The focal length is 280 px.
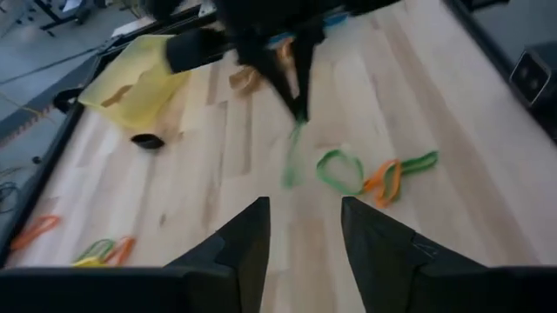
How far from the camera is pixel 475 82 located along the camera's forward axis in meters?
0.336

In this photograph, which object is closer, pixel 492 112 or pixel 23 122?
pixel 492 112

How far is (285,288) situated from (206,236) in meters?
0.118

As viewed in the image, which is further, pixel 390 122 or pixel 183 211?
pixel 183 211

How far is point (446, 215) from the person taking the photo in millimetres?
267

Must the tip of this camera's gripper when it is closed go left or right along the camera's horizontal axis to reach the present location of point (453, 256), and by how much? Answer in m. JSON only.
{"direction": "right", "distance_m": 0.029}

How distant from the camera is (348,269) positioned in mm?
269

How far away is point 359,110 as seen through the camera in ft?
1.211

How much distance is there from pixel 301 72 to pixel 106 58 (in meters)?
0.681

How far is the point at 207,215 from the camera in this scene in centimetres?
35.8

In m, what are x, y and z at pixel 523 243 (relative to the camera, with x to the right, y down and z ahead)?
(0.205, 0.072, 0.235)

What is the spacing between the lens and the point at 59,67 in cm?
313.7

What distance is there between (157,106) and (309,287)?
0.421 m

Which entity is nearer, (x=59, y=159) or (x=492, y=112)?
(x=492, y=112)

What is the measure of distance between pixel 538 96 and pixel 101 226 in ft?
1.818

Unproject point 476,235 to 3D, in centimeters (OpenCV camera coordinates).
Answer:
(17.5, 6.8, 24.9)

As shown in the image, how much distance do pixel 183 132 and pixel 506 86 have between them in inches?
17.54

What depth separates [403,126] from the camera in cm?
33.5

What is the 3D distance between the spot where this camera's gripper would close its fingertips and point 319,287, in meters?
0.192

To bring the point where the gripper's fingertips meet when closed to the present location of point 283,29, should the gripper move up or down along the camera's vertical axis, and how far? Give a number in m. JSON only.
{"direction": "up", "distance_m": 0.120}

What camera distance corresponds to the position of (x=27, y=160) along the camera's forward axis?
2.286 metres

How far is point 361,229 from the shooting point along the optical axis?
8.5cm

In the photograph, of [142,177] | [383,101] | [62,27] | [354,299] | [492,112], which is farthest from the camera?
[62,27]

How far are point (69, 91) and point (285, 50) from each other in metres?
0.501

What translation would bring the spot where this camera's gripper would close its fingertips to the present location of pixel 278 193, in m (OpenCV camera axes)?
(-0.014, 0.023, 0.232)

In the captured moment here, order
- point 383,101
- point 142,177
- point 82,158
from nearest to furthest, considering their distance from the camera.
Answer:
point 383,101 < point 142,177 < point 82,158

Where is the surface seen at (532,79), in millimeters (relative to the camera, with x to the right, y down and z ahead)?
(248, -78, 275)
